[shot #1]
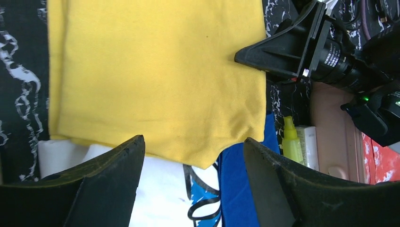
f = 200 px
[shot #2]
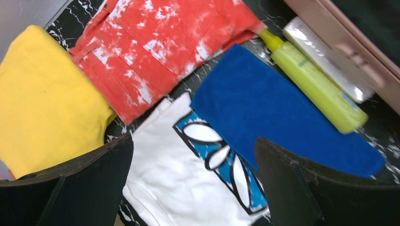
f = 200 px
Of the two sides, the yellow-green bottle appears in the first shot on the right.
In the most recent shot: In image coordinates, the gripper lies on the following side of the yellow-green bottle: left.
